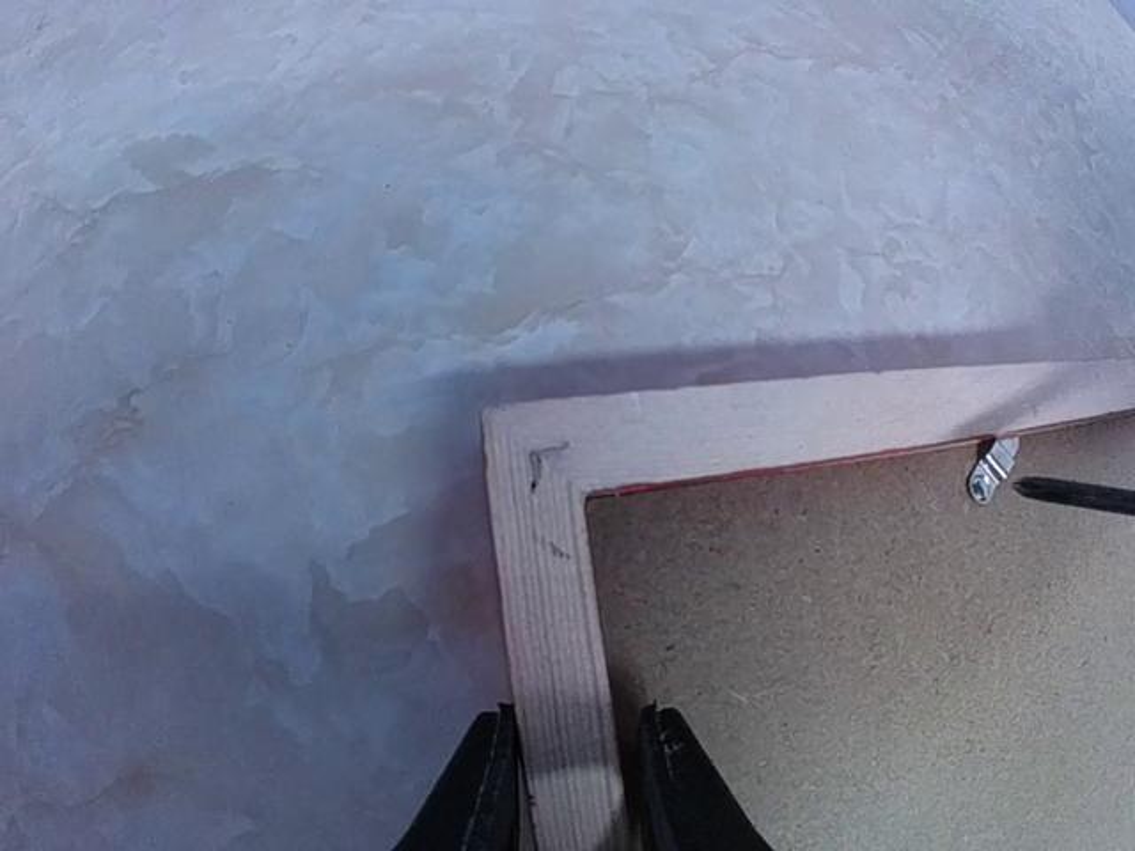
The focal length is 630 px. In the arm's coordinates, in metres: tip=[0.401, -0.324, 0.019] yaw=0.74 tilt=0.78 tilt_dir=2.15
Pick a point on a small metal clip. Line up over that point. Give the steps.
Small metal clip: pixel (999, 452)
Where the gripper would land: (576, 736)
Error right in the image ~ 0.099 m
Error up in the image ~ 0.049 m
Image right, in the arm's axes = (cos(yaw), sin(yaw)) = (cos(0.74), sin(0.74)) = (0.738, 0.674)
Image up, in the arm's axes = (-sin(yaw), cos(yaw)) = (-0.674, 0.738)
Move = error right * image right + error up * image up = 0.099 * (0.738, 0.674) + 0.049 * (-0.674, 0.738) = (0.040, 0.103) m
Goal = tip + move = (0.401, -0.324) + (0.040, 0.103) = (0.441, -0.221) m
Distance to move = sqrt(0.040**2 + 0.103**2) = 0.110 m
Lined up to begin with (within 0.02 m)? 0.110 >= 0.02, so no
